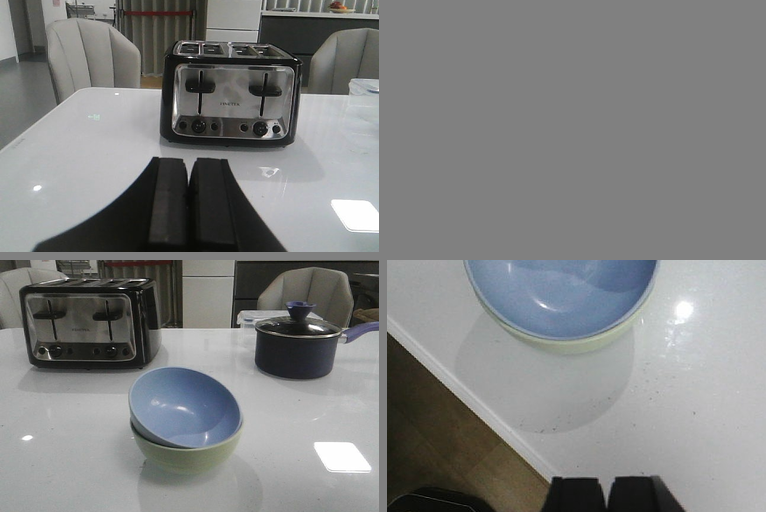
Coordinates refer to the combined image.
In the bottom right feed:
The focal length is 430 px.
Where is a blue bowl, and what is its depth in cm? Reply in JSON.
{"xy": [560, 260], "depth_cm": 35.0}
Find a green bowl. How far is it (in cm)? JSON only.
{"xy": [576, 343], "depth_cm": 28.9}
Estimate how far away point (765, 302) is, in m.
0.368
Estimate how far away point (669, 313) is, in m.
0.363
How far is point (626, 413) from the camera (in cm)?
33.2
